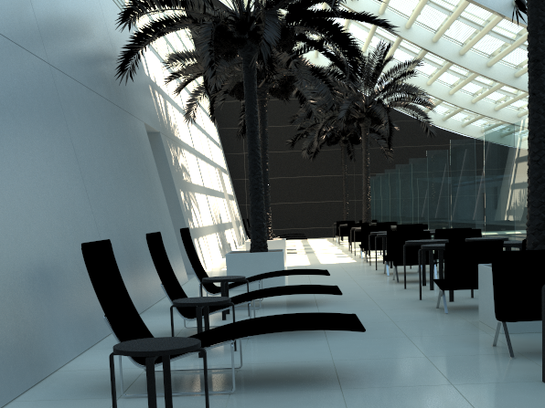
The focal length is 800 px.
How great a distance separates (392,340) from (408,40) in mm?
19842

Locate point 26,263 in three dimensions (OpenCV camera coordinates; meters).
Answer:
(-2.16, 0.53, 7.05)

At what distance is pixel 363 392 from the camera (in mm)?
5626

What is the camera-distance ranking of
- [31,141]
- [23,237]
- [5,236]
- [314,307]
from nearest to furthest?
[5,236]
[23,237]
[31,141]
[314,307]

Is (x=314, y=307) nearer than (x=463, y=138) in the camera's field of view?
Yes

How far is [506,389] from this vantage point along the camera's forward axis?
5.52 metres

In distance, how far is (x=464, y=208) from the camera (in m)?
16.4

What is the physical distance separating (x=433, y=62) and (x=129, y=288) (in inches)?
829

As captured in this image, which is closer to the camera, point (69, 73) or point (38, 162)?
point (38, 162)

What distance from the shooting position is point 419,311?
994 centimetres

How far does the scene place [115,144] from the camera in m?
12.7

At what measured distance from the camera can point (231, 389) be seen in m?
5.94

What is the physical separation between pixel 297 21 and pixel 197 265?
5014 mm

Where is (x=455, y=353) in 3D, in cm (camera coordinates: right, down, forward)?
(163, 133, 697)

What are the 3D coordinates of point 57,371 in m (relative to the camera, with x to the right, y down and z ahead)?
(-1.91, 1.48, 6.96)

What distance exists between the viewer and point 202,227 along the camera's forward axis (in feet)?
69.8

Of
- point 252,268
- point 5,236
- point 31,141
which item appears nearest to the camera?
point 5,236

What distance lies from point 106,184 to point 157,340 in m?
6.28

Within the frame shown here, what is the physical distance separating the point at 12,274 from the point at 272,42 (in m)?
7.02

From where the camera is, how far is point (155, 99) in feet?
62.7

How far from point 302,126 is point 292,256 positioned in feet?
17.0

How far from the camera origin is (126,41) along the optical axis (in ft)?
55.8

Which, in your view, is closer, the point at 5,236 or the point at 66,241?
the point at 5,236
